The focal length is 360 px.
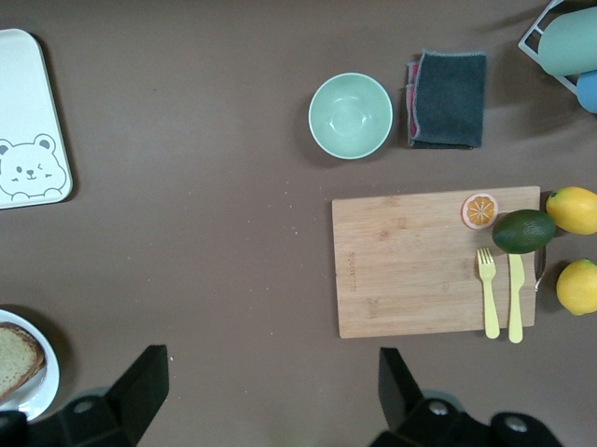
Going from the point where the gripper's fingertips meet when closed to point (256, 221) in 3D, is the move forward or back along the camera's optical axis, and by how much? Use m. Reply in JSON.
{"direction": "forward", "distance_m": 0.432}

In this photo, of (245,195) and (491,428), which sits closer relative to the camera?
(491,428)

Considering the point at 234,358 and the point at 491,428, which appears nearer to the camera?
the point at 491,428

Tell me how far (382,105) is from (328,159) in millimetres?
116

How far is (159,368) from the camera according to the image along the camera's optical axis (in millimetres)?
142

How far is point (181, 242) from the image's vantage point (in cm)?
60.6

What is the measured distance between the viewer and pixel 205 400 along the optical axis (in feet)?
2.161

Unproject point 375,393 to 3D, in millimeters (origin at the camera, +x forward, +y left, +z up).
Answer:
(647, -135, -304)

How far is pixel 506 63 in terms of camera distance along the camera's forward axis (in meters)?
0.542

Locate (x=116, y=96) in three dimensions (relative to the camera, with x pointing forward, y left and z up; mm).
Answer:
(565, 291, 204)

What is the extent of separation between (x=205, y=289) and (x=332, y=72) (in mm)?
411

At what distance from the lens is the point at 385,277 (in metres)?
0.592

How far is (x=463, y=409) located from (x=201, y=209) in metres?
0.584

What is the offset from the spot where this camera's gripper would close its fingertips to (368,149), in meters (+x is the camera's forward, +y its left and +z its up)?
(0.364, -0.110, 0.170)

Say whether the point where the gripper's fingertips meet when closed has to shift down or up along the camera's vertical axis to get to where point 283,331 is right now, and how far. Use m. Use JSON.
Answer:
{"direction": "down", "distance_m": 0.127}

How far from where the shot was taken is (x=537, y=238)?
20.18 inches

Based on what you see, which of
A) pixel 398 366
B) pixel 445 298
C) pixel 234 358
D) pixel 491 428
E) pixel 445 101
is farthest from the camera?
pixel 234 358

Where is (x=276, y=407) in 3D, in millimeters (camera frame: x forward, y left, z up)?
(657, 44, -335)

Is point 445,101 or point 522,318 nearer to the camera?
point 445,101

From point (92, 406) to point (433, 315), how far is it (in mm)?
578

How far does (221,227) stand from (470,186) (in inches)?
16.14

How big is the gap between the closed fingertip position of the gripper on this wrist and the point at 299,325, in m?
0.477

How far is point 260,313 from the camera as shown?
2.050ft

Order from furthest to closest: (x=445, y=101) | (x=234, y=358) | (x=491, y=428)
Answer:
(x=234, y=358) → (x=445, y=101) → (x=491, y=428)

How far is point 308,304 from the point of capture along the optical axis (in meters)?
0.620

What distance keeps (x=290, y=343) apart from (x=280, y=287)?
10.5cm

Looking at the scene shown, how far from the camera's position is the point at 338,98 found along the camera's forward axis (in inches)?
20.98
